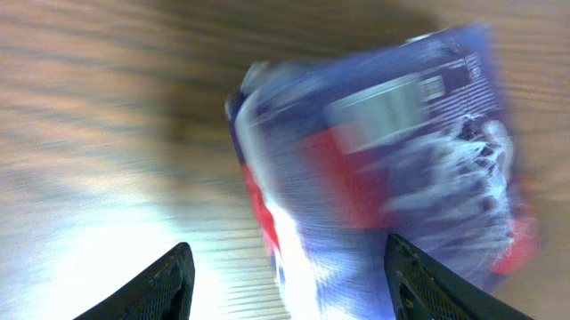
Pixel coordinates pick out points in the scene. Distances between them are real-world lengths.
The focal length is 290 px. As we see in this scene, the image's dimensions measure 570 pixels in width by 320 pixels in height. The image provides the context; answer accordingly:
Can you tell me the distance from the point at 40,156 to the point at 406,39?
0.213 metres

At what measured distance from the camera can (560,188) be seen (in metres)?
0.247

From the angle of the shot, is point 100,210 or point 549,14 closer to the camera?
point 100,210

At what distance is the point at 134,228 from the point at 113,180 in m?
0.025

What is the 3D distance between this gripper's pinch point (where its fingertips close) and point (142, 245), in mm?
85

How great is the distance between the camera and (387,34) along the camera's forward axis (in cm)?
18.3

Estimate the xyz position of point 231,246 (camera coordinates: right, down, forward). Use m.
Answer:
(-0.028, 0.048, 0.158)

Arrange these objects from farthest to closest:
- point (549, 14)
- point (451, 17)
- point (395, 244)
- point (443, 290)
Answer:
point (549, 14) → point (451, 17) → point (395, 244) → point (443, 290)

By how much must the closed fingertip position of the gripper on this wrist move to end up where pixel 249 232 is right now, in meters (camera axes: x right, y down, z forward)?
(-0.018, 0.006, 0.066)

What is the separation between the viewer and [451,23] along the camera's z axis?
20.0 cm

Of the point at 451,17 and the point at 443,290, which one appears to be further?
the point at 451,17

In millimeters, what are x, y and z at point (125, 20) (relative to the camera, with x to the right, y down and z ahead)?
(-75, -66, 136)

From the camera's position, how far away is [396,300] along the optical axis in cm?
8.6

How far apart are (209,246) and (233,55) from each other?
103 mm

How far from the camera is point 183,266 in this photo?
0.087m

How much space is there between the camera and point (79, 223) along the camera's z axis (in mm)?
134

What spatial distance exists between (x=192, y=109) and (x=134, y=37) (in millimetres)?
43

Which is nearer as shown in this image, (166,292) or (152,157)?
(166,292)

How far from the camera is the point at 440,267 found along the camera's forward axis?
70 millimetres

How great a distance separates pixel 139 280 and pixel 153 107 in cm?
9.6

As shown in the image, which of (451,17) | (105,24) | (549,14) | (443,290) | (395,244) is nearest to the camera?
(443,290)

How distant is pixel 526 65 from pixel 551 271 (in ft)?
0.585

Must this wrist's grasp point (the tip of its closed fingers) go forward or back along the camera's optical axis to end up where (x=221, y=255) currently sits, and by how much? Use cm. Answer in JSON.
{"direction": "forward", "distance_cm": 6.2}

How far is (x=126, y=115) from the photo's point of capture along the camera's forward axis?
13.8cm

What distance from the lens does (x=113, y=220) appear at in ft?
0.455

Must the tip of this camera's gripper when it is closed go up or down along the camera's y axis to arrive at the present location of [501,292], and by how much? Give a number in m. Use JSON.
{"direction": "down", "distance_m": 0.073}

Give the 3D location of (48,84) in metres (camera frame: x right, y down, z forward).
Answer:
(-0.104, -0.033, 0.128)
